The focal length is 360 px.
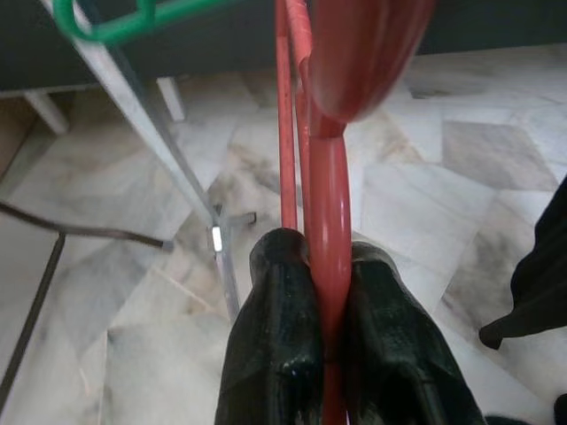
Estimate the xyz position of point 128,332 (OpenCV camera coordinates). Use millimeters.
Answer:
(-348, 262, 782)

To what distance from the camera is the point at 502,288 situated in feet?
2.584

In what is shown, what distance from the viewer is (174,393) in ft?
2.321

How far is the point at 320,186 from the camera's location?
71 mm

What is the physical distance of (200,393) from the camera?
705mm

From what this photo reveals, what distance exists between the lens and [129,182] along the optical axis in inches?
40.49

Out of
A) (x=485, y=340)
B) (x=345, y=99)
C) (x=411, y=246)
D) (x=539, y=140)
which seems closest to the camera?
(x=345, y=99)

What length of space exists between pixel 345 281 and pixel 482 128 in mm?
1170

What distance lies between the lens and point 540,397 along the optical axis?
0.669 m

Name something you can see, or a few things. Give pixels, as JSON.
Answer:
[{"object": "red hanger", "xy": [330, 221]}]

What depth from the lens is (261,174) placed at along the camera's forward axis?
1016 mm

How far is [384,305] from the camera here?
63mm

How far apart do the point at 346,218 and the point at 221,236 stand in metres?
0.497

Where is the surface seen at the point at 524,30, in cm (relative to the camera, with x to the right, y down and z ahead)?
(58.8, -45.5, 88.1)

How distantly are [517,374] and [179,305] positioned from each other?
71.1cm

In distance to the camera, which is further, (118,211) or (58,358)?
(118,211)

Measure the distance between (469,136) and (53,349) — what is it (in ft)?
3.923
